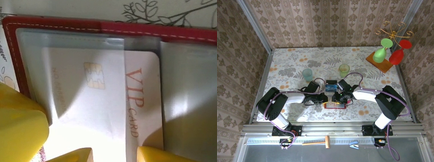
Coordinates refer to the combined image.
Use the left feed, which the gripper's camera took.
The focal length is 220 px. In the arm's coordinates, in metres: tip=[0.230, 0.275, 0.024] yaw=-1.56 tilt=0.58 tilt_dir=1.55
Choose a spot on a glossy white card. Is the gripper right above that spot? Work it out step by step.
Glossy white card: pixel (100, 90)
Going straight down, the gripper lands at: (126, 145)
Error right in the image ≈ -0.013 m
Error up in the image ≈ 0.025 m
Image right, in the arm's axes = (cos(yaw), sin(yaw)) = (cos(-1.56), sin(-1.56)) = (0.011, -1.000)
Image up, in the arm's axes = (-sin(yaw), cos(yaw)) = (1.000, 0.011)
Move = error right × image right + error up × image up = -0.013 × (0.011, -1.000) + 0.025 × (1.000, 0.011) = (0.025, 0.013) m
Goal = tip + move = (0.230, 0.275) + (0.025, 0.013) = (0.255, 0.288) m
Distance to move = √(0.025² + 0.013²) = 0.028 m
Lined up (within 0.02 m)? 0.028 ≥ 0.02, so no
